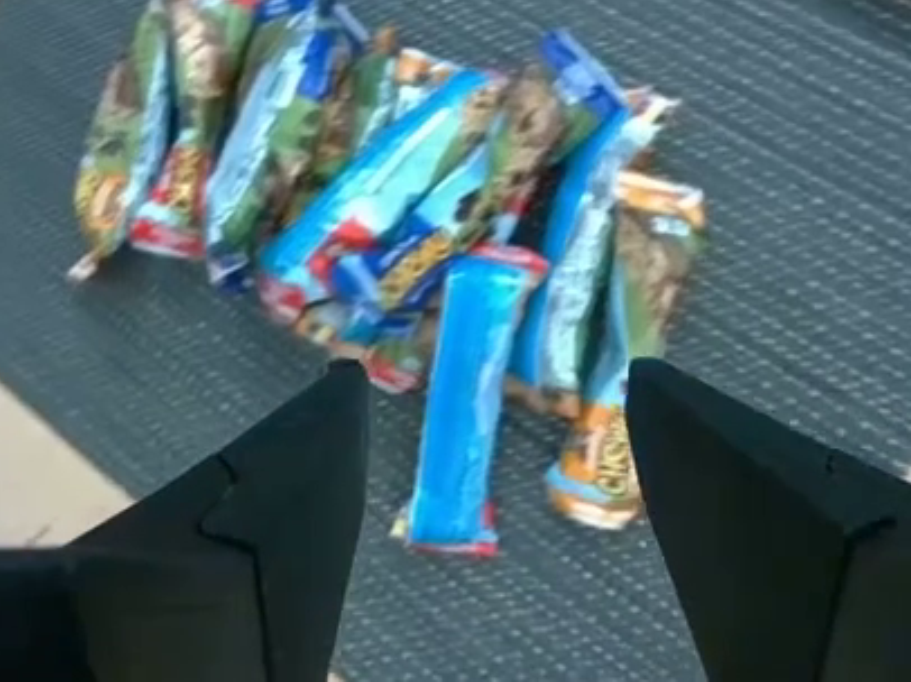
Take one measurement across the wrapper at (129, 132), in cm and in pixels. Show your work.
Physical span ≈ 12.7 cm
Edges: (81, 278), (167, 20)
Apparent span = √((167 − 81)² + (278 − 20)²) = 272 px
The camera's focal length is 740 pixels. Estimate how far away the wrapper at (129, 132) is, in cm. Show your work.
Distance from the camera = focal length × physical span / apparent span = 740 × 12.7 / 272 = 34.6 cm
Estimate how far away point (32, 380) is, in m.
0.35
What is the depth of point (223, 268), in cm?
28.0
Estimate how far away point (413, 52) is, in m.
0.30
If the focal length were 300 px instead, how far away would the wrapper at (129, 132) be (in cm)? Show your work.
Distance from the camera = focal length × physical span / apparent span = 300 × 12.7 / 272 = 14.0 cm
